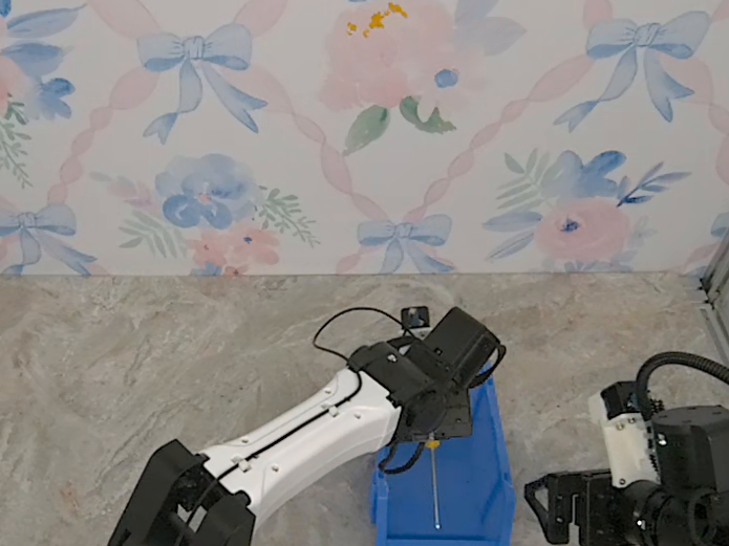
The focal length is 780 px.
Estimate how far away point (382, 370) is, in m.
0.679
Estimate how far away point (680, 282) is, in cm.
122.8
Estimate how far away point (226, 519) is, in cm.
53.8
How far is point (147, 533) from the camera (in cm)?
56.7
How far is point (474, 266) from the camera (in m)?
1.242
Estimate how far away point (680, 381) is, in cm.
110.6
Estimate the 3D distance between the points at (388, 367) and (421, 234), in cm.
56.5
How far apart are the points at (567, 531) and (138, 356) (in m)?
0.654
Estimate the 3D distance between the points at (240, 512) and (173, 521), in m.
0.082
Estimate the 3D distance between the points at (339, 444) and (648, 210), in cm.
78.5
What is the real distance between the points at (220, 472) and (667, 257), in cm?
95.4
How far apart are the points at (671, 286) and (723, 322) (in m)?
0.104
